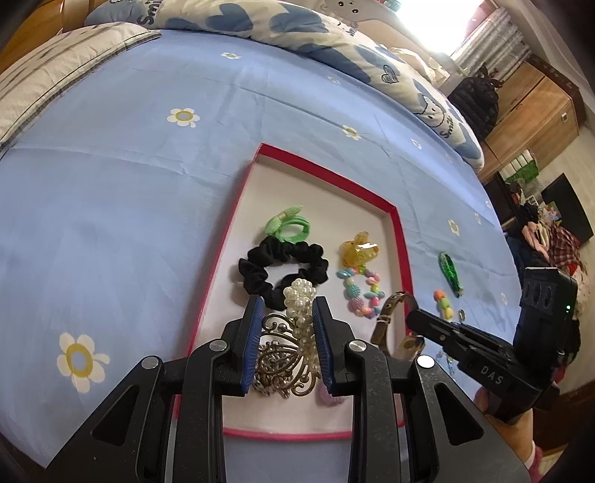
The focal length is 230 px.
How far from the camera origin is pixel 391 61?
64.4 centimetres

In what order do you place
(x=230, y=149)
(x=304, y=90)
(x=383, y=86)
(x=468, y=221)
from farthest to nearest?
(x=383, y=86), (x=468, y=221), (x=304, y=90), (x=230, y=149)

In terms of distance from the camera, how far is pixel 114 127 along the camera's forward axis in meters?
0.201

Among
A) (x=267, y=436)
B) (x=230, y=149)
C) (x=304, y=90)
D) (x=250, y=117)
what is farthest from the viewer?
(x=304, y=90)

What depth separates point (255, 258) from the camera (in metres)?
0.189

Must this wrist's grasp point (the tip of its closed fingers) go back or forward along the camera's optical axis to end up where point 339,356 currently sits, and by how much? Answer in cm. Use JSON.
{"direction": "back", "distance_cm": 5.6}

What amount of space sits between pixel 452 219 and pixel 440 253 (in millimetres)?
175

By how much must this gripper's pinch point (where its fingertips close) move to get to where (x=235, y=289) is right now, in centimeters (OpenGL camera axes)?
(-4.2, -0.2, -5.4)

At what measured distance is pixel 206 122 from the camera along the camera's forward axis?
0.267 metres

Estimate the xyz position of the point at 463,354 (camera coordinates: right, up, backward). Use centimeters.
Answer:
(12.6, -7.9, -11.4)

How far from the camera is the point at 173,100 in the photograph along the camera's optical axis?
0.262m

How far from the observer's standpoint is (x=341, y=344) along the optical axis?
0.081m

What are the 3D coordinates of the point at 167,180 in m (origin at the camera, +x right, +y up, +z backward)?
(-0.121, 0.065, -0.205)

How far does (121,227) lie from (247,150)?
178mm

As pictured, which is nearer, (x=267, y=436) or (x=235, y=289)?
(x=267, y=436)

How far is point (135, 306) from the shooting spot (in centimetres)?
14.2

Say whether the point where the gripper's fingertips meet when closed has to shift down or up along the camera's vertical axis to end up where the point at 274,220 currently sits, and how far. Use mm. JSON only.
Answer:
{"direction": "up", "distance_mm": 58}

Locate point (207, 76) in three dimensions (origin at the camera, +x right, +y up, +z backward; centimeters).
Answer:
(-14.8, 31.1, -32.2)

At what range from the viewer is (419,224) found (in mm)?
364

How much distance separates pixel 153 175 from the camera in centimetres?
20.0

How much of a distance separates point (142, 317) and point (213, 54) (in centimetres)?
56.0

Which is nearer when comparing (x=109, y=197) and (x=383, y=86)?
(x=109, y=197)

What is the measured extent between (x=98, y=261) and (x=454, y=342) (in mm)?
289

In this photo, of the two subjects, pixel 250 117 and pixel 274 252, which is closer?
pixel 274 252

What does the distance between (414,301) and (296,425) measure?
14.4 cm

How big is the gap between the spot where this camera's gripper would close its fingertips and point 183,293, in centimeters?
8.8

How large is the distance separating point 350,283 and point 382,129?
47.2cm
